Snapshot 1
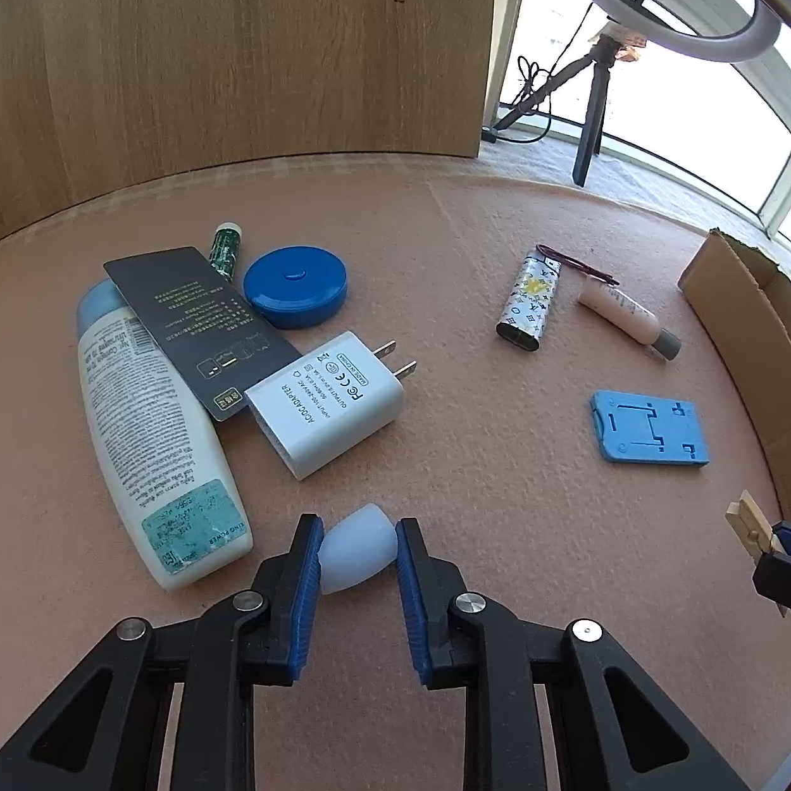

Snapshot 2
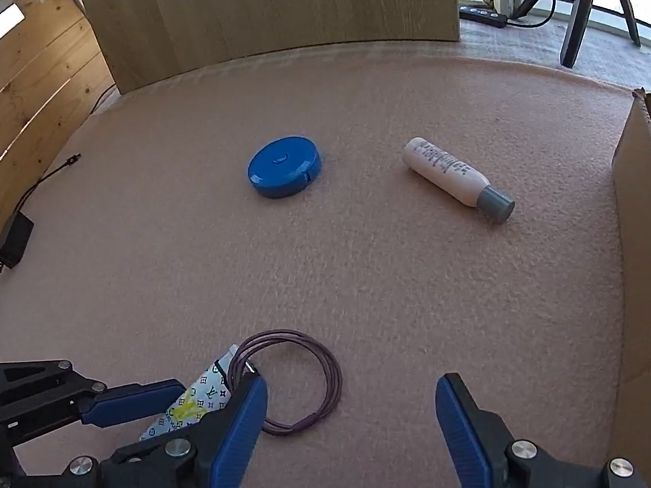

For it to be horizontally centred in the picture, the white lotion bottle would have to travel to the left.
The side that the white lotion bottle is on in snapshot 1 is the left.
